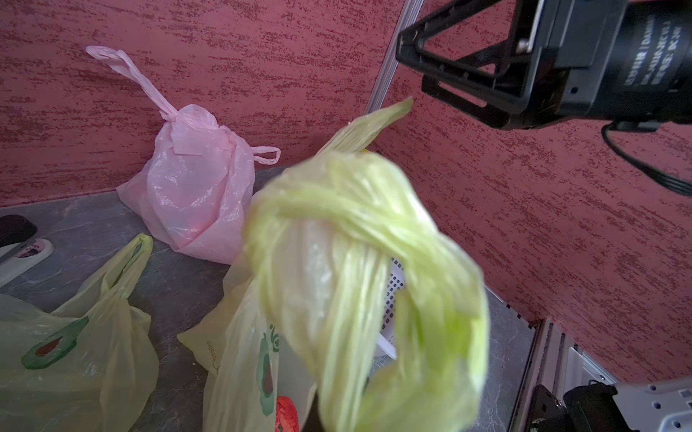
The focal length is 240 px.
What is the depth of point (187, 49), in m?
0.41
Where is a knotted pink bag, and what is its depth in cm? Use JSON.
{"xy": [188, 192], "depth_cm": 37.0}
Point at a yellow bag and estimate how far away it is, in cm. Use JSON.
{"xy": [78, 356], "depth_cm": 26.2}
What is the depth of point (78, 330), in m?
0.27
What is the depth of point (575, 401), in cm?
33.2
